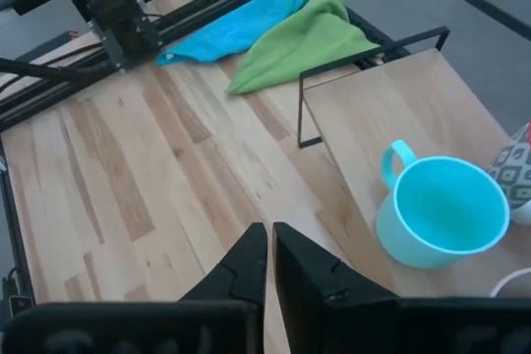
[request] To look directly at the patterned cup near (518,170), should a person sharing the camera's viewpoint turn right or left?
[reply] right
[request] Sorting the image centre and the patterned cup by x descending, which comes first, the object or the centre?
[reply] the object
